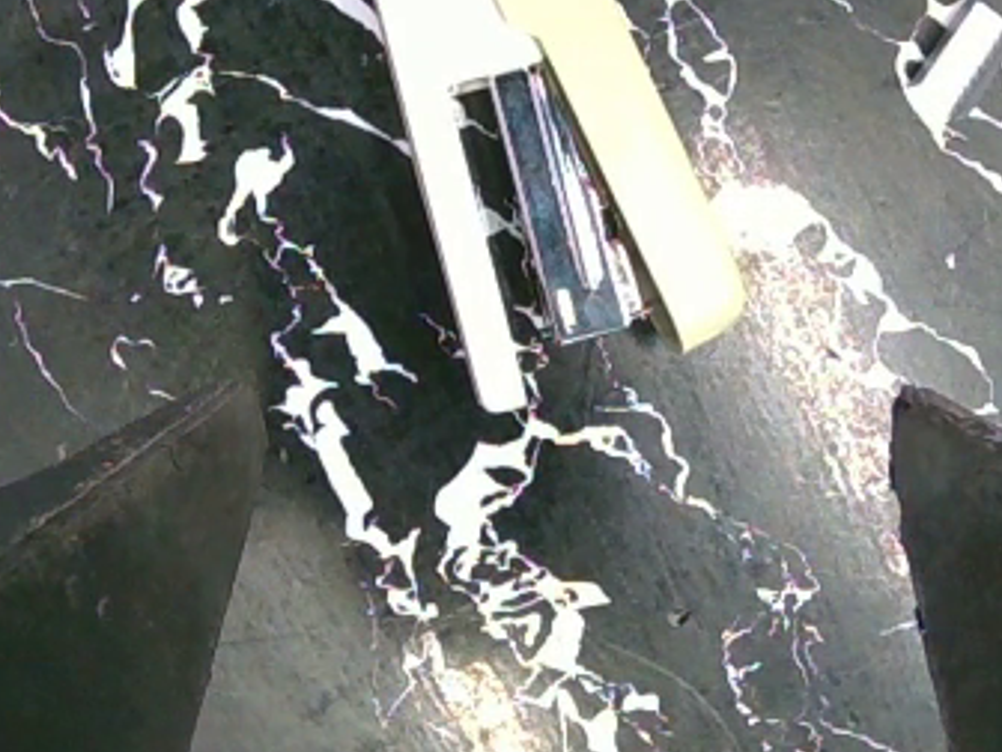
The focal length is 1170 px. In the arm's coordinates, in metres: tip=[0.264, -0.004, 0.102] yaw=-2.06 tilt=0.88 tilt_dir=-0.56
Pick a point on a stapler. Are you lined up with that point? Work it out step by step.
Stapler: pixel (535, 153)
Spot straight below the gripper: (530, 366)
Error right in the picture ≈ -0.001 m
Error up in the picture ≈ 0.042 m
Picture right, in the arm's axes = (cos(yaw), sin(yaw)) = (cos(-2.06), sin(-2.06)) = (-0.470, -0.883)
Picture up, in the arm's axes = (-sin(yaw), cos(yaw)) = (0.883, -0.470)
Move = error right · picture right + error up · picture up = -0.001 · (-0.470, -0.883) + 0.042 · (0.883, -0.470) = (0.038, -0.019) m
New position = tip + move = (0.264, -0.004) + (0.038, -0.019) = (0.302, -0.023) m
Length of the move = √(0.038² + (-0.019)²) = 0.042 m
Lined up (within 0.02 m)? 0.042 ≥ 0.02, so no
